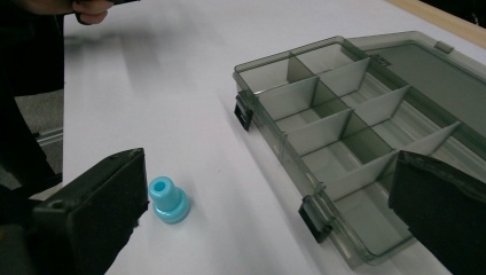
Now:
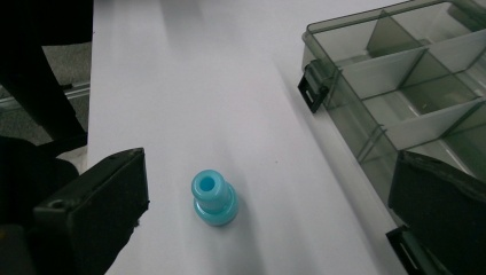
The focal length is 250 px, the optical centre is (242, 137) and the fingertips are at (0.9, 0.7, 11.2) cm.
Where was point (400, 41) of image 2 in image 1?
[304, 74]
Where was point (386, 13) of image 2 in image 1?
[293, 54]
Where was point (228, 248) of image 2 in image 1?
[182, 240]
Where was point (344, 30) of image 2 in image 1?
[263, 68]
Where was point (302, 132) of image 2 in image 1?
[239, 146]
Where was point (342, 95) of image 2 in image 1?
[260, 115]
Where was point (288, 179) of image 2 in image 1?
[228, 182]
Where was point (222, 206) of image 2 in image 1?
[174, 205]
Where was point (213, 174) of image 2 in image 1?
[164, 179]
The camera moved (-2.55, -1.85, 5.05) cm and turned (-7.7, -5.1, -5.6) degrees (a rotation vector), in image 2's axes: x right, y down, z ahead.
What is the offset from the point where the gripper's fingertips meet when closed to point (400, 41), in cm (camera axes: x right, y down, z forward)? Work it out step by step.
In image 1: (304, 74)
Lens distortion: small
Without the rotation = (304, 74) rotated by (7.7, 5.1, 5.6) degrees = (340, 43)
Shift in x = 340 - 400 = -60 px
Pixels from centre = 340 - 242 = 98 px
Depth = (focal length · move right - pixels from centre · move ahead) / shift = (250 · (-2.55) - 98 · 5.05) / (-60) = (-637.5 - 494.9) / (-60) = -1132.4 / (-60) = 18.9 cm
Right of the camera = (x - centre x) · depth / focal length = (400 - 242) · 18.9 / 250 = 11.9 cm
Down from the camera = (y - centre y) · depth / focal length = (41 - 137) · 18.9 / 250 = -7.3 cm
Offset = (right, down, depth) - fingertips = (11.9, -7.3, 18.9) - (0.9, 0.7, 11.2) = (11.0, -8.0, 7.7) cm
If I closed now, would that point be between the fingertips? no
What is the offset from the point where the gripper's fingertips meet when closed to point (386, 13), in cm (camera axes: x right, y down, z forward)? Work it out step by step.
In image 1: (293, 54)
Lens distortion: small
Without the rotation = (293, 54) rotated by (7.7, 5.1, 5.6) degrees = (331, 19)
Shift in x = 331 - 386 = -55 px
Pixels from centre = 331 - 242 = 89 px
Depth = (focal length · move right - pixels from centre · move ahead) / shift = (250 · (-2.55) - 89 · 5.05) / (-55) = (-637.5 - 449.45) / (-55) = -1086.95 / (-55) = 19.8 cm
Right of the camera ≈ 11.5 cm
Down from the camera ≈ -10.0 cm
Offset = (right, down, depth) - fingertips = (11.5, -10.0, 19.8) - (0.9, 0.7, 11.2) = (10.6, -10.7, 8.6) cm
If I closed now, would that point be between the fingertips? no
